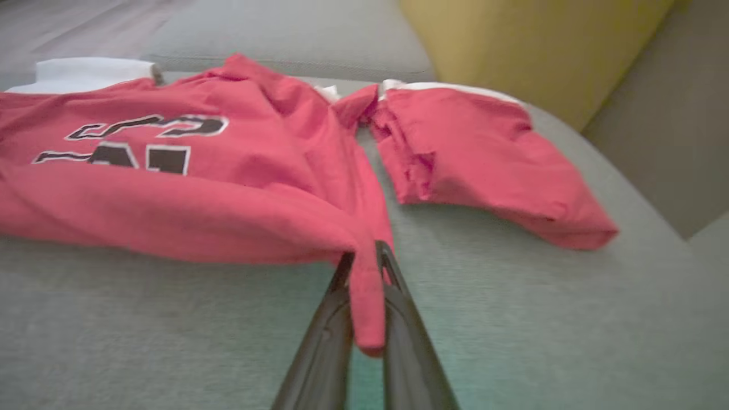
- Which of the surface at (267, 57) and the surface at (347, 143) is at the front, depth-wise?
- The surface at (347, 143)
- Where along the depth axis is the surface at (74, 253), counting from the camera?
- Approximately 0.15 metres
- am i right that the surface at (282, 32) is further from camera than the surface at (547, 232)
- Yes
- Under 1 metre from the camera, the surface at (670, 179)?
- Yes
- distance from camera to the surface at (103, 95)?
- Approximately 0.20 metres
- How far are the surface at (282, 32) and the surface at (547, 232) from each other?
- Approximately 0.54 metres
